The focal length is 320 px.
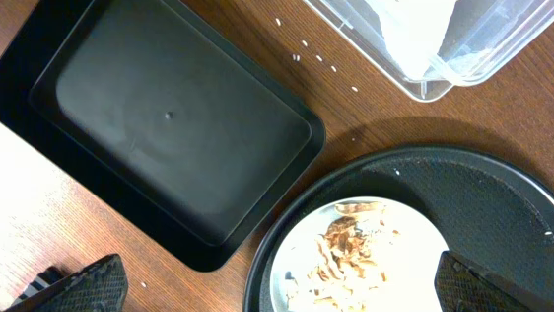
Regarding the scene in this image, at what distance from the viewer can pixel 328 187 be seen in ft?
1.057

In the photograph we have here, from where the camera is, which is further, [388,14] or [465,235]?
[465,235]

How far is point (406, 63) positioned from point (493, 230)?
0.198m

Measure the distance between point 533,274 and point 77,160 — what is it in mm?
494

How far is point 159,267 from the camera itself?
0.351 metres

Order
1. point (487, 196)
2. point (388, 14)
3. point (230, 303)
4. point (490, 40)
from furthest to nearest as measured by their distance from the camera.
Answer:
point (230, 303)
point (487, 196)
point (490, 40)
point (388, 14)

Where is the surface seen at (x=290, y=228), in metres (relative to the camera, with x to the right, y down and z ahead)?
(0.014, 0.074, 0.325)

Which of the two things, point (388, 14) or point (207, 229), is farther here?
point (207, 229)

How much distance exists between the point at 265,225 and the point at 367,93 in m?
0.172

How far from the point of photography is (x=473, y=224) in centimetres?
32.9

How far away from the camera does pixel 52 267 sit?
354 millimetres

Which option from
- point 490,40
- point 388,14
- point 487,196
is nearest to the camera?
point 388,14

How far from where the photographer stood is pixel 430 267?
33.0 cm

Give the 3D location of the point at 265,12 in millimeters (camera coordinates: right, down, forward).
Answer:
(-11, -140, 312)

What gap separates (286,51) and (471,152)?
20.7 cm

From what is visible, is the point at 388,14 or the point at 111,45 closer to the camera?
the point at 388,14

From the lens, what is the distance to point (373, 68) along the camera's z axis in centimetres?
31.6

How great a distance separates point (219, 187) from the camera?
1.103ft

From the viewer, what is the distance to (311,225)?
327mm

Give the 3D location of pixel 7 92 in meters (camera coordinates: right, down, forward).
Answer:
(-0.260, -0.061, 0.311)

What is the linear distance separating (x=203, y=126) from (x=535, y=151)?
0.343 m

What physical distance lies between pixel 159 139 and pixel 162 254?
124mm

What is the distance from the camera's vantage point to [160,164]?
13.19 inches
